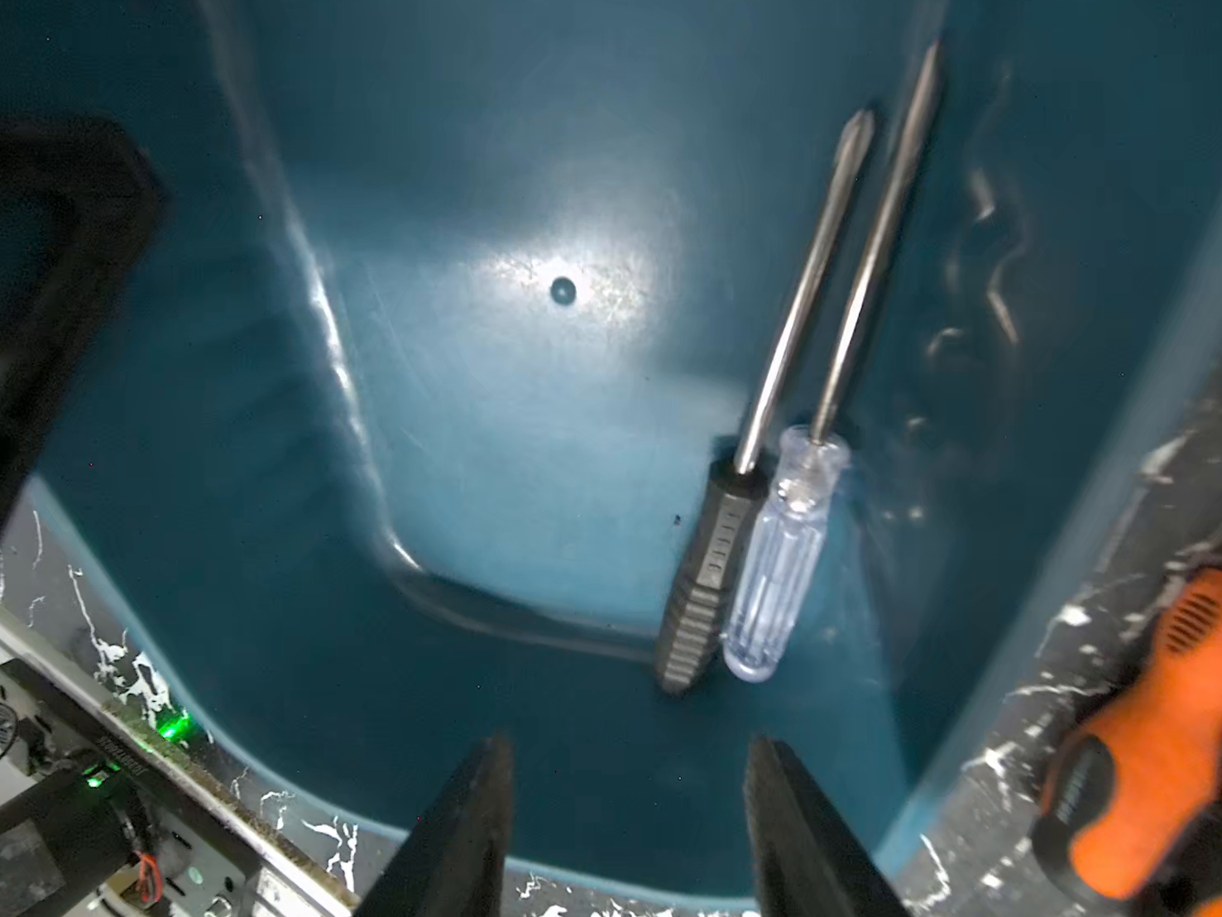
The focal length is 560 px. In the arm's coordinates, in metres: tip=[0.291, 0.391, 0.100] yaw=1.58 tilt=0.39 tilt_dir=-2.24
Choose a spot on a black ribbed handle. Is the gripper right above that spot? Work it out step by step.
Black ribbed handle: at (705, 568)
Spot straight below the gripper: (705, 602)
Offset right in the image ≈ -0.001 m
Offset up in the image ≈ 0.009 m
Image right, in the arm's axes = (cos(yaw), sin(yaw)) = (cos(1.58), sin(1.58)) = (-0.009, 1.000)
Image up, in the arm's axes = (-sin(yaw), cos(yaw)) = (-1.000, -0.009)
Move = offset right * image right + offset up * image up = -0.001 * (-0.009, 1.000) + 0.009 * (-1.000, -0.009) = (-0.009, -0.001) m
Goal = tip + move = (0.291, 0.391) + (-0.009, -0.001) = (0.282, 0.390) m
Distance to move = sqrt((-0.009)^2 + (-0.001)^2) = 0.009 m
Lined up (within 0.02 m)? 0.009 < 0.02, so yes
